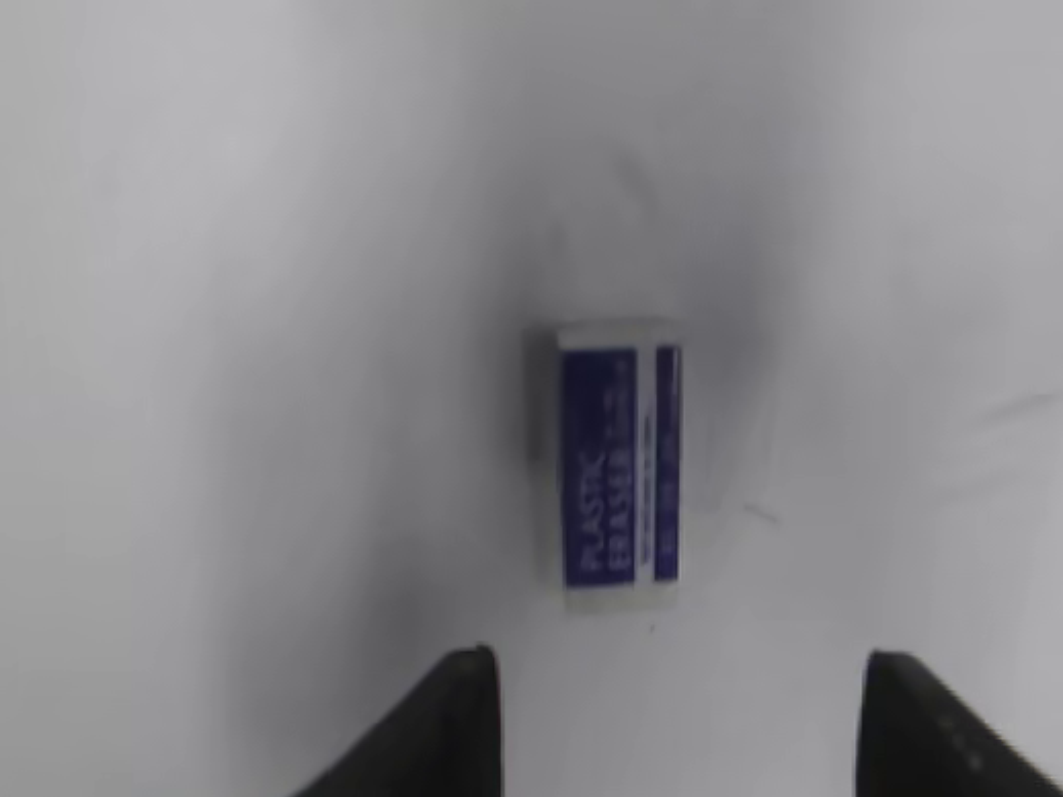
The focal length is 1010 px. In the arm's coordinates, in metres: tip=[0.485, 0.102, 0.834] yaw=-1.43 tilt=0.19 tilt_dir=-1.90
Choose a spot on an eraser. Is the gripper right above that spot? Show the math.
Eraser: at (612, 459)
Where the gripper would land: (621, 513)
Error right in the picture: about -0.002 m
Error up in the picture: about 0.009 m
Picture right, in the arm's axes = (cos(yaw), sin(yaw)) = (cos(-1.43), sin(-1.43)) = (0.140, -0.990)
Picture up, in the arm's axes = (-sin(yaw), cos(yaw)) = (0.990, 0.140)
Move = error right * picture right + error up * picture up = -0.002 * (0.140, -0.990) + 0.009 * (0.990, 0.140) = (0.009, 0.003) m
Target = tip + move = (0.485, 0.102) + (0.009, 0.003) = (0.494, 0.105) m
Distance to move = sqrt(0.009^2 + 0.003^2) = 0.009 m
Lined up (within 0.02 m)? 0.009 < 0.02, so yes
